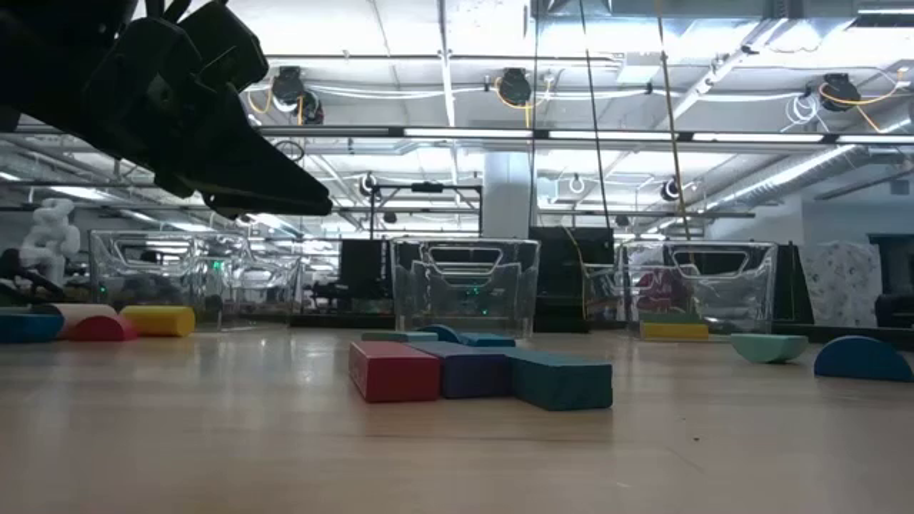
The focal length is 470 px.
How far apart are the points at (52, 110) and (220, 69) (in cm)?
9.3
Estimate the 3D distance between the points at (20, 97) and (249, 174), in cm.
13.5
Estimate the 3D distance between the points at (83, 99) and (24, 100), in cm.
11.3
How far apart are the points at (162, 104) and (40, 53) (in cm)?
9.9
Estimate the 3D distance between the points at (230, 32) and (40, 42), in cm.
9.9
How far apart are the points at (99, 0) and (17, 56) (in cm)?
5.3
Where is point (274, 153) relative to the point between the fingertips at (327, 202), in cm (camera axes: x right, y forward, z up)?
-2.3, -2.9, 2.5
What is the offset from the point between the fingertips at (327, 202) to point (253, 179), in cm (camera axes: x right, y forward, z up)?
-3.3, -3.4, 0.9
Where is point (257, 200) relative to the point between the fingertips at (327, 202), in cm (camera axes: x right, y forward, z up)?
-5.0, 1.0, 0.2
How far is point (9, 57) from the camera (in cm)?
25.5
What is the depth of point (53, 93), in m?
0.26
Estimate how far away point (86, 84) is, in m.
0.20
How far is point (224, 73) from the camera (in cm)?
30.0
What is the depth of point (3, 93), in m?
0.26
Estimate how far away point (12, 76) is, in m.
0.26
